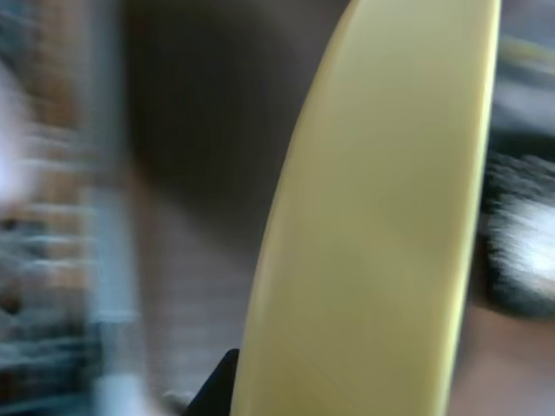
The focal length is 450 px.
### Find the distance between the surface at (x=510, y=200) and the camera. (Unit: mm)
Roughly 473 millimetres.

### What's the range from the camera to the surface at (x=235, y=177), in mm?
Roughly 360 millimetres.

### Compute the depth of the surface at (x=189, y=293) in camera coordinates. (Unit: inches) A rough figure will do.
Roughly 13 inches from the viewpoint.

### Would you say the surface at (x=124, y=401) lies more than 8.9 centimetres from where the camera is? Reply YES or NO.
YES

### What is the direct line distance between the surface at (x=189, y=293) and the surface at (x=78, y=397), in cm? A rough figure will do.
Around 10 centimetres, point to point.

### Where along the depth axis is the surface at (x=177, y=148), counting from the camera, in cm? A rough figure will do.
Its depth is about 35 centimetres.

